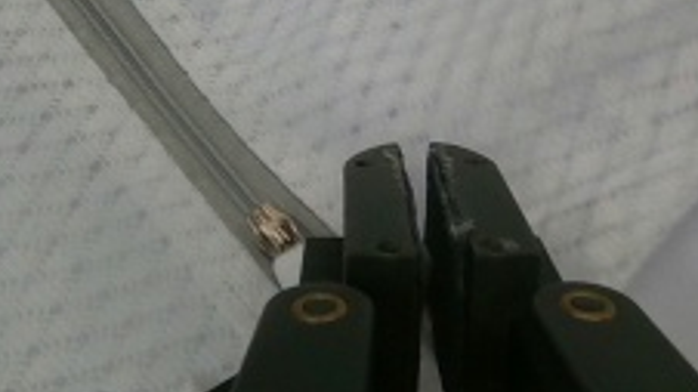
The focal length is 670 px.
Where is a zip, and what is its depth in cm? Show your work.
Pixel: (106, 29)
Edge pixels: (90, 55), (140, 14)
Size in the image = √((140 - 90)² + (55 - 14)²) = 65 px
True size ≈ 1.3 cm
Distance from the camera = focal length · true size / size in the image = 670 · 1.3 / 65 = 13.4 cm
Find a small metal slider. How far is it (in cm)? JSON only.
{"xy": [273, 226], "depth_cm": 10.7}
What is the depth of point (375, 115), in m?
0.115
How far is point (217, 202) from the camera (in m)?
0.112
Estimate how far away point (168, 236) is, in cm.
11.1
